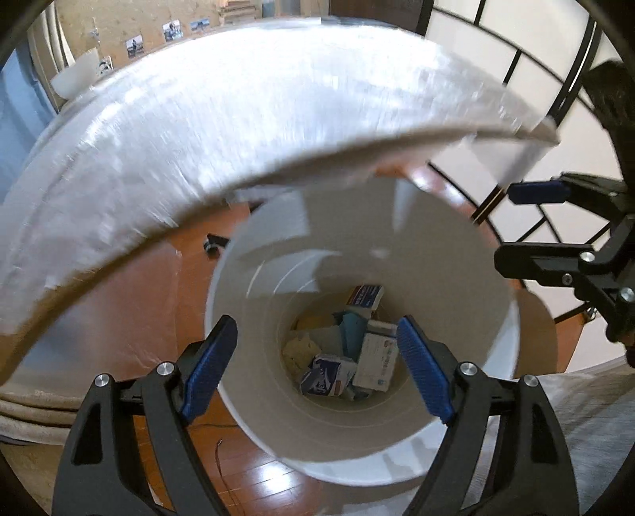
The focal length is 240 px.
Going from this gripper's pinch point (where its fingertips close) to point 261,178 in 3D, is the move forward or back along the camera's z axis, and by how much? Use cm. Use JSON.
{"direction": "back", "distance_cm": 4.2}

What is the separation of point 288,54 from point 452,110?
0.148 m

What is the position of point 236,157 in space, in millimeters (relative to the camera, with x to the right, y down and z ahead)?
(-33, -43, 93)

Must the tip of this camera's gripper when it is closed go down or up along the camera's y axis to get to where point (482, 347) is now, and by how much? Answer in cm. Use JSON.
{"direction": "down", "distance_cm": 4.5}

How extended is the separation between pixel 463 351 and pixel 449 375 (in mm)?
158

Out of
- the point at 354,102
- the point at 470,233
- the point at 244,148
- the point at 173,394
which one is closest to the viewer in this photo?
the point at 173,394

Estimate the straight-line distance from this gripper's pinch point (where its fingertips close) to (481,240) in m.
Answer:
0.169

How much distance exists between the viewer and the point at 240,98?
117 millimetres

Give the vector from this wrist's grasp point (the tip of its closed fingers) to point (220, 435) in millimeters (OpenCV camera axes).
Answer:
(-256, 441, 362)

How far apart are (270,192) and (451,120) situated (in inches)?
5.06

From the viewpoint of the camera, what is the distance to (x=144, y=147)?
0.097 meters

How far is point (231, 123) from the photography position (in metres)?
0.105

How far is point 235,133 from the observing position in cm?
10.1

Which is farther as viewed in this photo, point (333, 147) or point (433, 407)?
point (333, 147)

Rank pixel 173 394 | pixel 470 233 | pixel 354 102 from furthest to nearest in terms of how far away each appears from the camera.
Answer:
pixel 470 233 → pixel 354 102 → pixel 173 394

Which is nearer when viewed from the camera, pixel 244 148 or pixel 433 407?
pixel 433 407

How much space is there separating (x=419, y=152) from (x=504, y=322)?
168 millimetres

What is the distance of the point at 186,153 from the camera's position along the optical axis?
0.308 feet

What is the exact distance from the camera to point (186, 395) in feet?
0.204

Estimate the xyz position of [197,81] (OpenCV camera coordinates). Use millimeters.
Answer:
(-92, -138, 135)

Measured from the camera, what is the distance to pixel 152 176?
0.287 feet

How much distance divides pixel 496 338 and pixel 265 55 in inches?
12.78

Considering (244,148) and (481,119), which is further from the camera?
(481,119)

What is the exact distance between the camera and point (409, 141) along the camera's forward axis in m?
0.106

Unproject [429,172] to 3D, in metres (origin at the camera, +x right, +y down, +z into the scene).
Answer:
(0.616, -0.471, 1.160)

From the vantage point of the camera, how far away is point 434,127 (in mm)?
115

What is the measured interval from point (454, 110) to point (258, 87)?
13.6 centimetres
